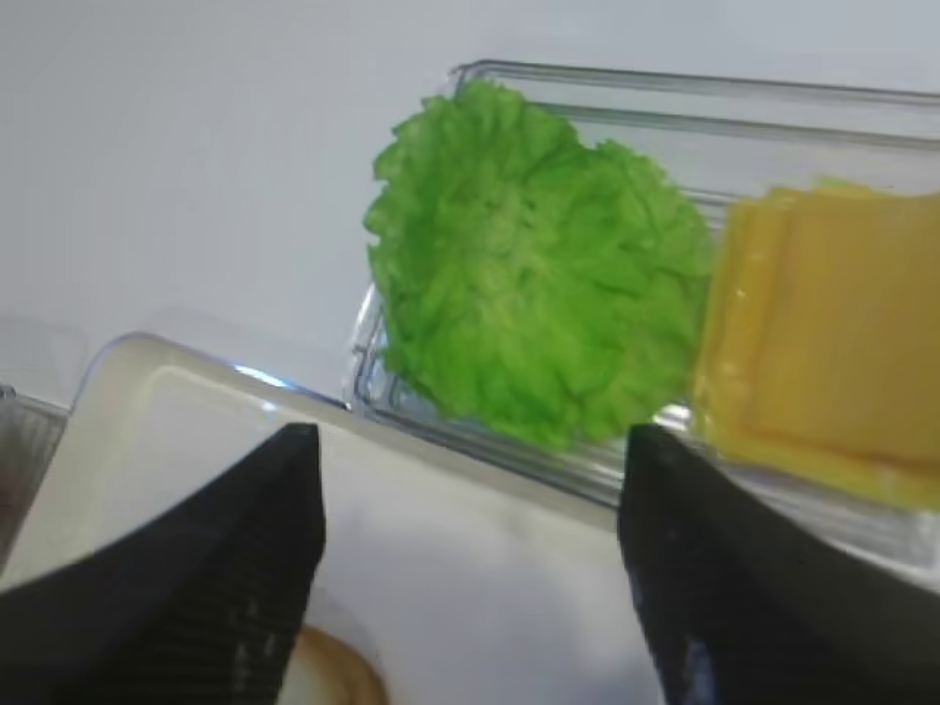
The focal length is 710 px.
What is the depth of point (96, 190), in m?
0.431
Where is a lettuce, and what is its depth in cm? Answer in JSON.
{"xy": [539, 260], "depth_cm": 26.3}
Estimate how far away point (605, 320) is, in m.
0.255
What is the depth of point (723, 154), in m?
0.261
